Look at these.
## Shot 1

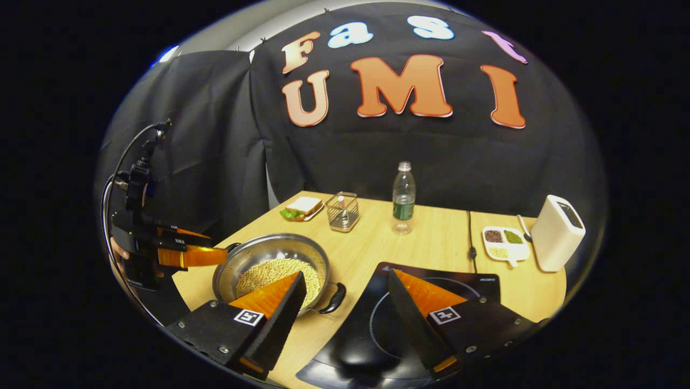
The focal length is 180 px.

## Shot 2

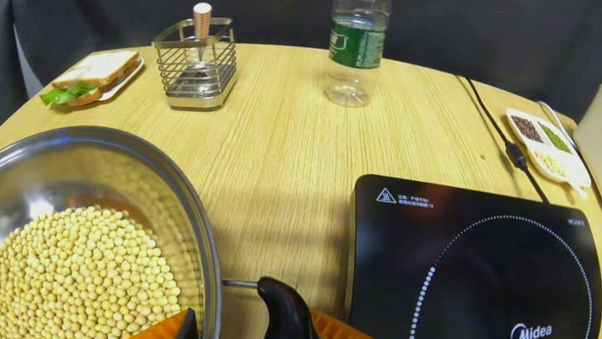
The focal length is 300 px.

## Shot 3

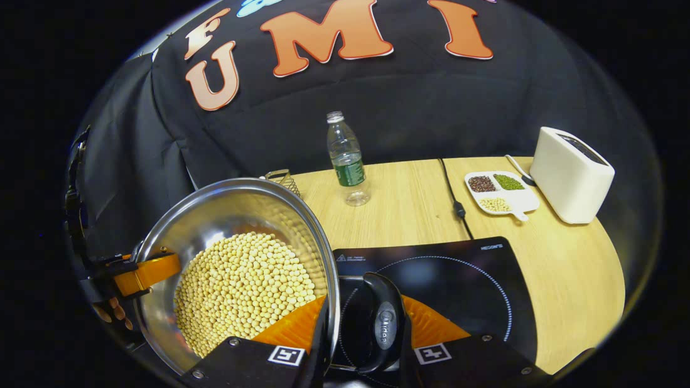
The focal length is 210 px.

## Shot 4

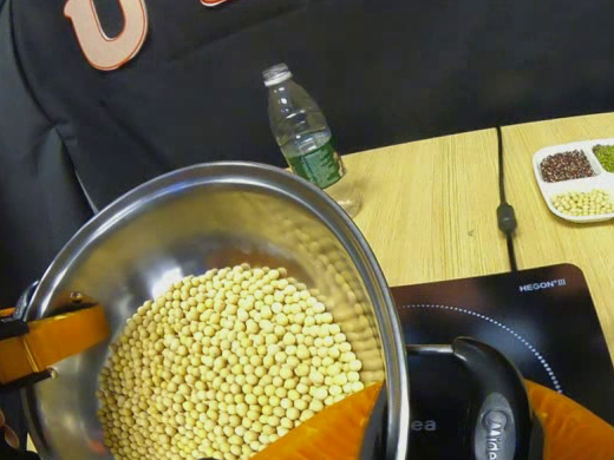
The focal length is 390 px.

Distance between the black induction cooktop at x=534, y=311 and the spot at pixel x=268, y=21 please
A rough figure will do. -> 24 inches
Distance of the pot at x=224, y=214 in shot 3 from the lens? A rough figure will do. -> 9 inches
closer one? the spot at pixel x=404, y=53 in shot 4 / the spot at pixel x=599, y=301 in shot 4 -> the spot at pixel x=599, y=301 in shot 4
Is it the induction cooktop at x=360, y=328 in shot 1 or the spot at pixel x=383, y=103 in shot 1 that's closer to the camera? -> the induction cooktop at x=360, y=328 in shot 1
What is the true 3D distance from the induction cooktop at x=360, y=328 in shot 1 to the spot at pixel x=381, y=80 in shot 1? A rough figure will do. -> 32 inches
